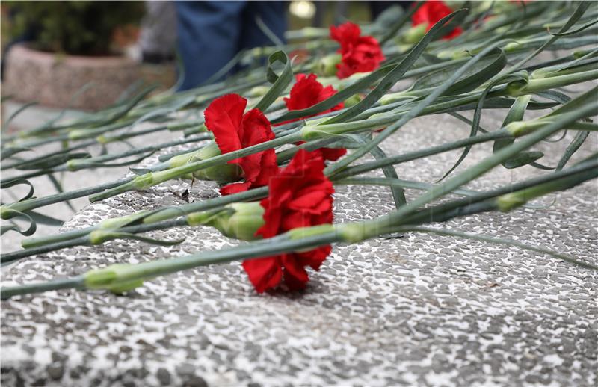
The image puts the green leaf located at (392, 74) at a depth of 59.0 centimetres.
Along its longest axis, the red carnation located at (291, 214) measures 6.7 centimetres.
